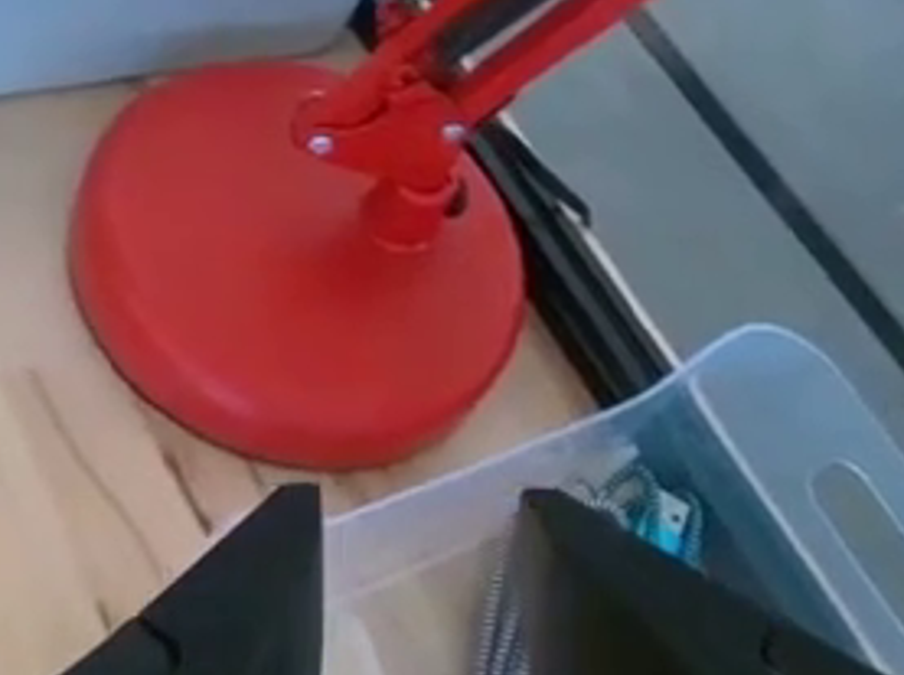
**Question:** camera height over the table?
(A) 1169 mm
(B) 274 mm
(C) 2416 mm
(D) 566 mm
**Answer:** B

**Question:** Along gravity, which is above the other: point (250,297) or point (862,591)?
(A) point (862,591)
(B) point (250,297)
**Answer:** A

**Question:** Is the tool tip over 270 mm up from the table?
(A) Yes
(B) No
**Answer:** B

